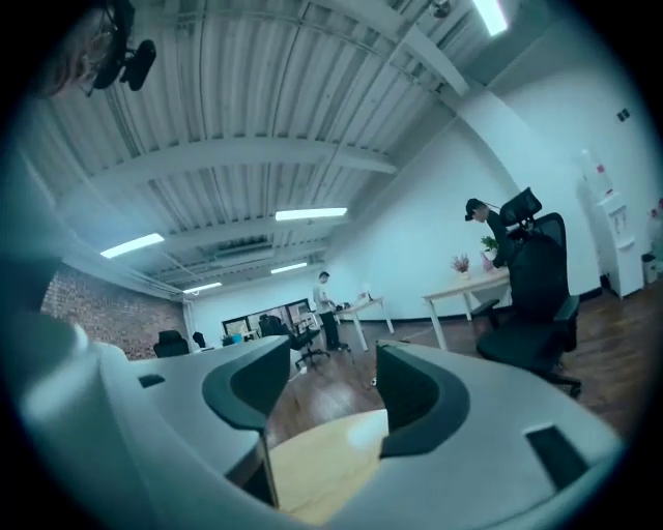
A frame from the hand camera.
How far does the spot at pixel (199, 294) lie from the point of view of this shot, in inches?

160.3 inches

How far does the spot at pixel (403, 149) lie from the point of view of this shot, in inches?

84.5 inches

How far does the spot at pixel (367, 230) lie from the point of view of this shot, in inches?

140.0 inches

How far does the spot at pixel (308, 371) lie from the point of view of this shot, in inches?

89.8 inches

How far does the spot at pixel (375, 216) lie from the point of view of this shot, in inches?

127.1 inches

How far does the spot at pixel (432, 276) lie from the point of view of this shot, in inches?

93.6 inches

